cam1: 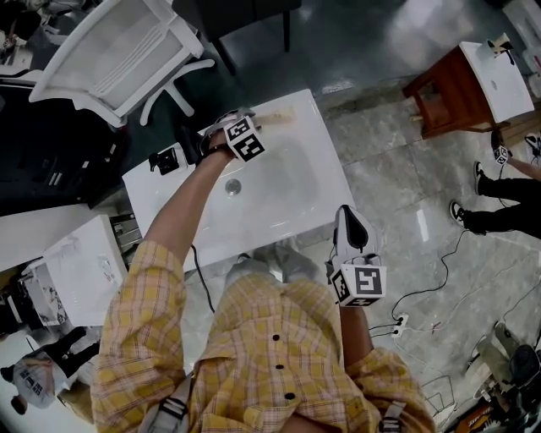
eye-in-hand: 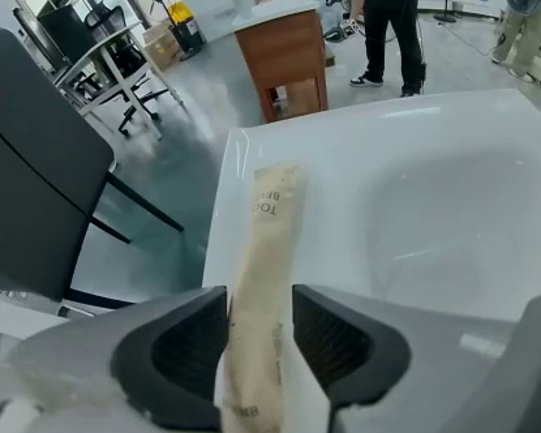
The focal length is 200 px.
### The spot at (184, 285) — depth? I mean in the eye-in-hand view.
about 27.9 in

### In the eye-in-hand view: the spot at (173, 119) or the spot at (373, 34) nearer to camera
the spot at (373, 34)

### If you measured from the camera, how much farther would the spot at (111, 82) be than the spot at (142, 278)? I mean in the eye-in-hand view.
about 9.4 in

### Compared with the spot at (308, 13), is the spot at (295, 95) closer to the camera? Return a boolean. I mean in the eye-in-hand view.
false

